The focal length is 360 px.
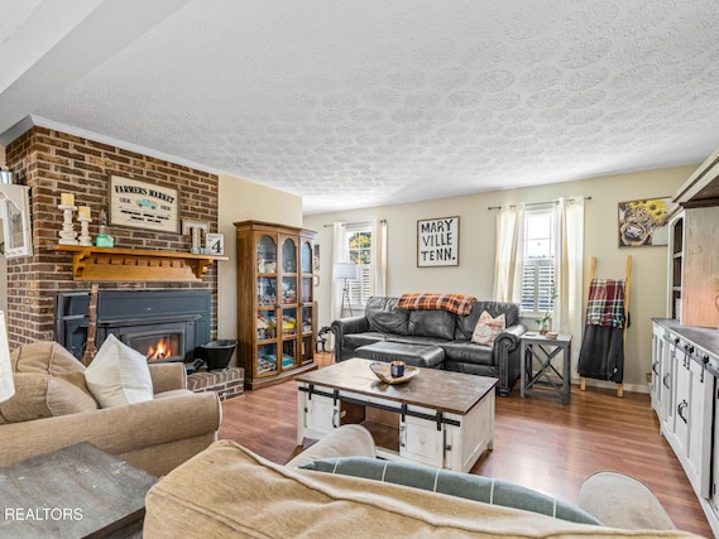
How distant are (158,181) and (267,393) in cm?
234

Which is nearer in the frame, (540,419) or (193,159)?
(540,419)

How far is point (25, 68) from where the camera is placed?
1.81m

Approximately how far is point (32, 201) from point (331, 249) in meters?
3.83

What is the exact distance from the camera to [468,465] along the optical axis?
2.14 m

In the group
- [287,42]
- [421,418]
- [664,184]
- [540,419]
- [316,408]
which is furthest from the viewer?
[664,184]

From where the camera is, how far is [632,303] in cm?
381

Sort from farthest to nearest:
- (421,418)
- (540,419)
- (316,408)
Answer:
(540,419), (316,408), (421,418)

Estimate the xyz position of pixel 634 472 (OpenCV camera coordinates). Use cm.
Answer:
(172, 127, 219)

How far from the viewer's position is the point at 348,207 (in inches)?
227

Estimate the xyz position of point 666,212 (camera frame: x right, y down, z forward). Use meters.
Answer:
(3.17, -0.58, 3.61)

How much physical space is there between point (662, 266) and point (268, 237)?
169 inches

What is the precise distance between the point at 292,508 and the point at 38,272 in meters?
3.31

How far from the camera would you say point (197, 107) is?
8.24ft

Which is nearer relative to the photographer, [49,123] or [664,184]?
[49,123]

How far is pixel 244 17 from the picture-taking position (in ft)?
5.26

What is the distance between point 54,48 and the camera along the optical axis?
5.39 ft

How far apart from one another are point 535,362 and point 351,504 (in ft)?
14.4

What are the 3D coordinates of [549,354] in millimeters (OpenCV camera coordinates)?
(2110, 941, 3946)

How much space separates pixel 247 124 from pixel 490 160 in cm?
223

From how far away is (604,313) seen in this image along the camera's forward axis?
376 cm

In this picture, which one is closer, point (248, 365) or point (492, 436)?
point (492, 436)

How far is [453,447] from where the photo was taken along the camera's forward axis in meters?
2.06
